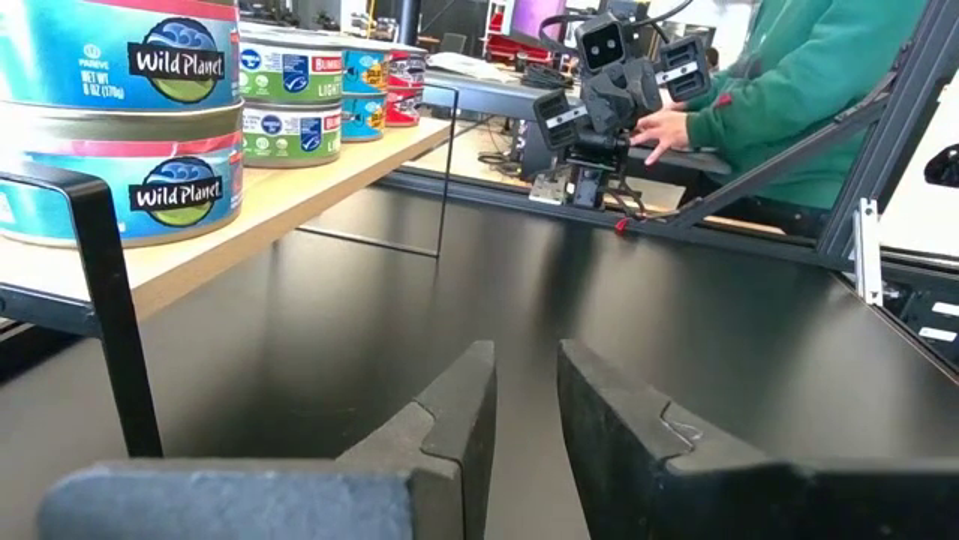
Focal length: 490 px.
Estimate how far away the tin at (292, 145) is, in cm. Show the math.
True span ≈ 3.2 cm
Edge pixels: (292, 107), (292, 167)
Span in pixels = 167 - 107 = 60 px
Depth = focal length · true span / span in pixels = 490 · 3.2 / 60 = 26.1 cm
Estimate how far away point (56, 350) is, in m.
0.338
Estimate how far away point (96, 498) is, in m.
0.035
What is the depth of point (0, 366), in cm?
31.4
